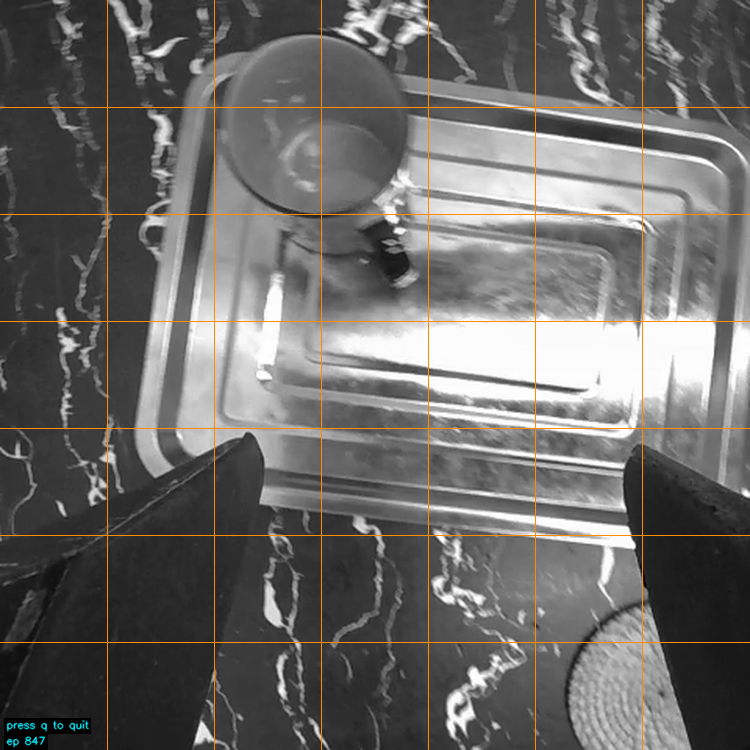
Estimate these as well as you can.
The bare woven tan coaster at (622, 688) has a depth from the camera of 35.4 centimeters.
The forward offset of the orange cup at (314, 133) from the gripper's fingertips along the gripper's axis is 25.4 centimeters.
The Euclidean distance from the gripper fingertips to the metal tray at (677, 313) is 26.9 centimeters.
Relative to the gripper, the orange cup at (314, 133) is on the left.
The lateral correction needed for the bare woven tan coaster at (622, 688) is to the right.
